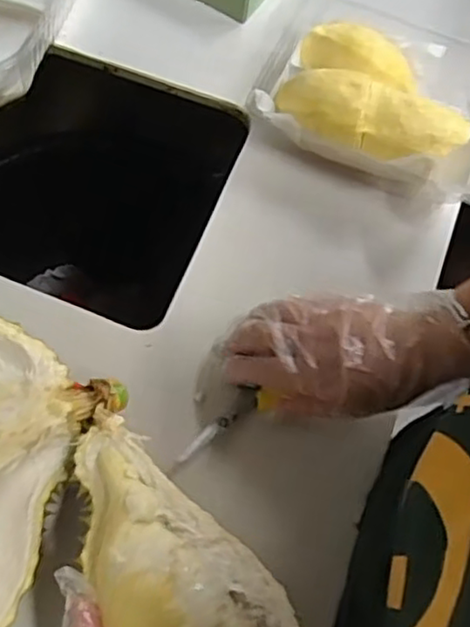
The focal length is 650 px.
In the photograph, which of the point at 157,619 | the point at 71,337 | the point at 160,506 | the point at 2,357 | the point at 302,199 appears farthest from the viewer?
the point at 302,199

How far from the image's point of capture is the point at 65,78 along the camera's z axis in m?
0.815

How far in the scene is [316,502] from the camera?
19.47 inches

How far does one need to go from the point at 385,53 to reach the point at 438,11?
0.393 ft

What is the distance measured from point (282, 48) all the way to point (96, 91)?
302mm

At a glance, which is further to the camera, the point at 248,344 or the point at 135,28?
the point at 135,28

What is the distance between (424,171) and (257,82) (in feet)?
0.610

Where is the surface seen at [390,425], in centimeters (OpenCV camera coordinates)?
(11.1, 8.3, 49.7)

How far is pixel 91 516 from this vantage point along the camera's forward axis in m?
0.417

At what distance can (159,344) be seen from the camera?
0.534 m

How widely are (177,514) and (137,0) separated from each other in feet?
1.738

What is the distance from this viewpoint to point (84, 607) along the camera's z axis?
0.371 meters

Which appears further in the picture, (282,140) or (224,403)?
(282,140)

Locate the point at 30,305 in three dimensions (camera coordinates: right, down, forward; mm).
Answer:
(-173, -6, 528)

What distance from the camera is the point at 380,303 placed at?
495mm

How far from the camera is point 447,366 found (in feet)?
1.459

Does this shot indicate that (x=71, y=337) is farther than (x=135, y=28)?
No

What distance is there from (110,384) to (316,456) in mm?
164

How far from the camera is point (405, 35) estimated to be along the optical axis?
61.5 cm

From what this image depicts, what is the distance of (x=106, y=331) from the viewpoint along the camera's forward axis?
1.744ft

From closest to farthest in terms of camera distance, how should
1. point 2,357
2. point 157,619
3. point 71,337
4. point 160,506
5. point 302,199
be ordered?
point 157,619 < point 160,506 < point 2,357 < point 71,337 < point 302,199

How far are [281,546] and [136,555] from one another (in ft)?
0.484

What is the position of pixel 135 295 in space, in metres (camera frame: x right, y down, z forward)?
(-0.168, -0.030, 1.072)
